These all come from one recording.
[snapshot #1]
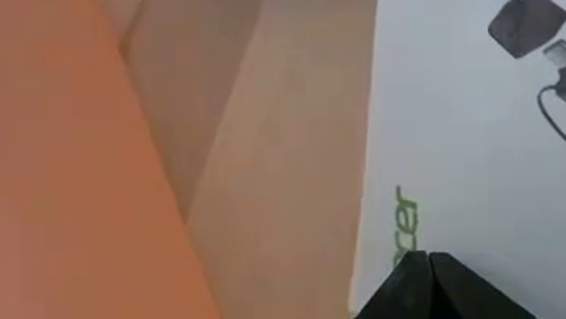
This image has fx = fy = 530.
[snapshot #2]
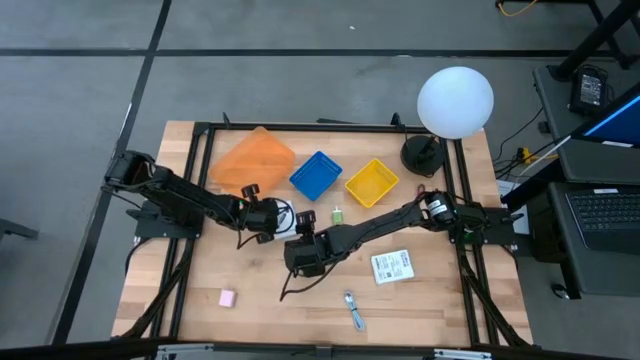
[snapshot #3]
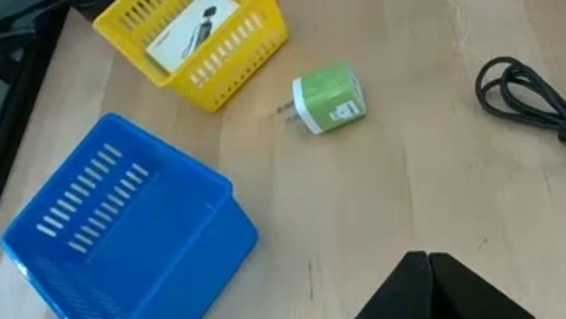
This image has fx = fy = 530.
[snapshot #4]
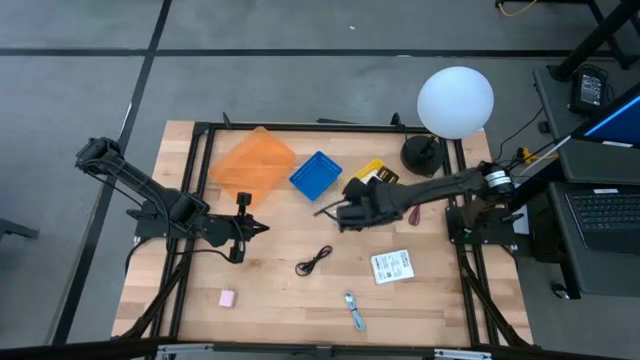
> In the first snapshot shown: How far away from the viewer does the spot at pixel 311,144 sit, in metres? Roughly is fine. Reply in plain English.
From where the picture was taken, the spot at pixel 311,144 is about 0.14 m away.
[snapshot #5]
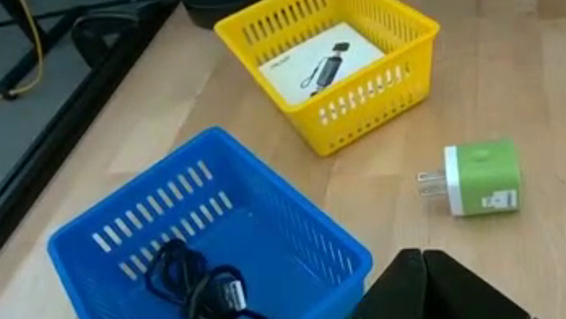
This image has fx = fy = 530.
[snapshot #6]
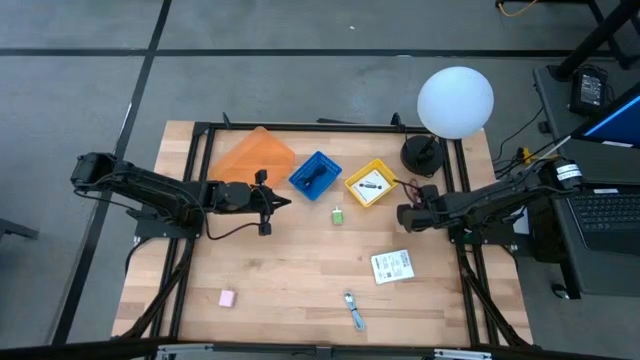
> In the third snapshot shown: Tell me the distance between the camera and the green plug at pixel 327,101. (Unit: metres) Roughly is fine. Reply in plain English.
Measured from the camera, the green plug at pixel 327,101 is 0.34 m away.
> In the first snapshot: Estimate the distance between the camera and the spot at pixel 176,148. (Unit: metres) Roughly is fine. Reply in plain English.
Looking through the camera, the spot at pixel 176,148 is about 0.16 m away.
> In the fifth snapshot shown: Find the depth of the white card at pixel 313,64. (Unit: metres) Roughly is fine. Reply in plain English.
Along the camera's viewing axis, the white card at pixel 313,64 is 0.41 m out.
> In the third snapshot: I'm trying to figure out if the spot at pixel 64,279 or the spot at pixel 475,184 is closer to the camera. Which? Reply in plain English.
Of the spot at pixel 475,184 and the spot at pixel 64,279, the one nearer the lens is the spot at pixel 475,184.
